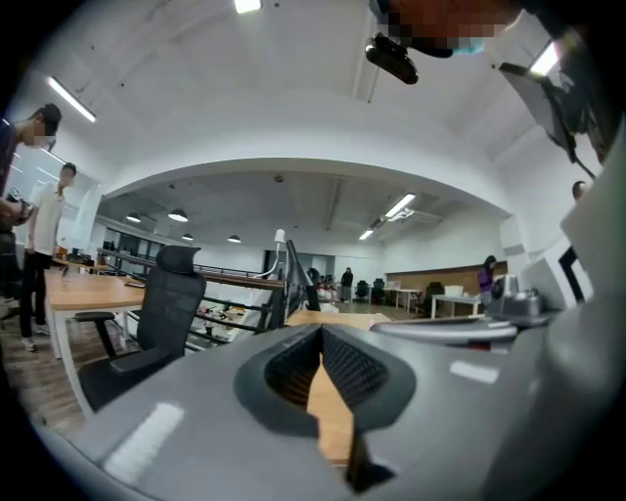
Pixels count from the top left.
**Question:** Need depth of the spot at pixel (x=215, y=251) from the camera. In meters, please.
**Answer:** 4.99

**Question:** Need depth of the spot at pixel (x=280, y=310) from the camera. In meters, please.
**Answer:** 1.08

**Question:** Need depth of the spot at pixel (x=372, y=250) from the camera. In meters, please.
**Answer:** 5.91

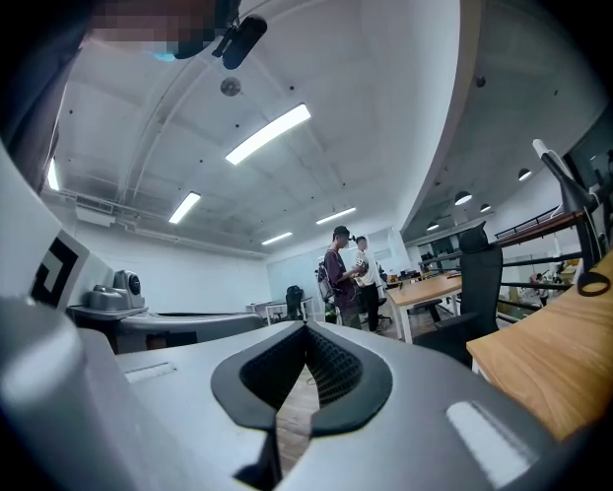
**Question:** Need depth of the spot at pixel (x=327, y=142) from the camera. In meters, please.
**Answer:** 2.62

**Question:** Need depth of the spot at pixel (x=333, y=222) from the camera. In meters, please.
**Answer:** 5.29

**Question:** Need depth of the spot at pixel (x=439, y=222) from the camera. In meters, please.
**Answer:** 4.38

